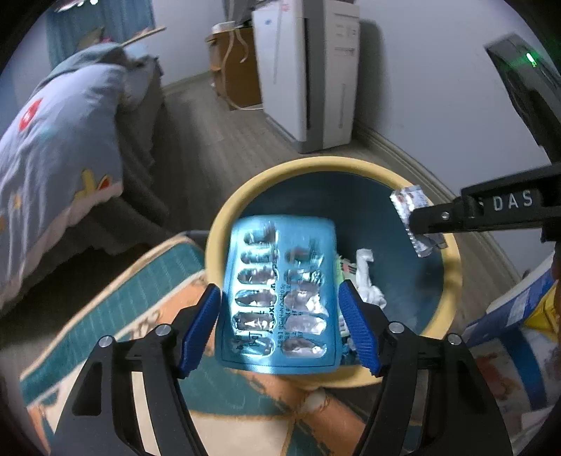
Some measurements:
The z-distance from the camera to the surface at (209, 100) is 51 in.
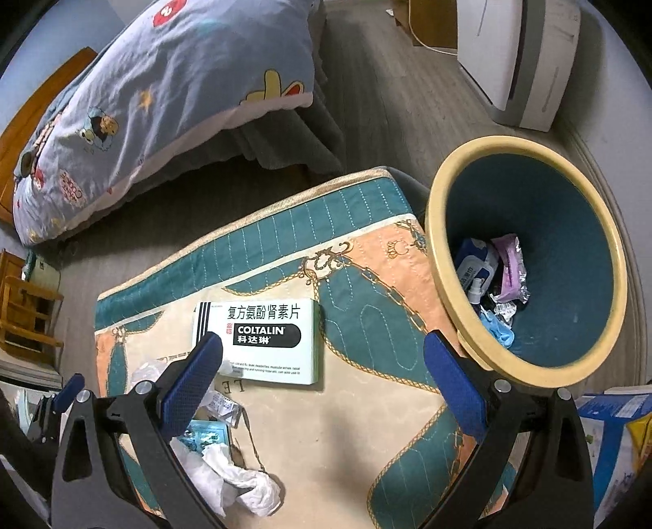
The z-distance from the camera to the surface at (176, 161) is 17 in.
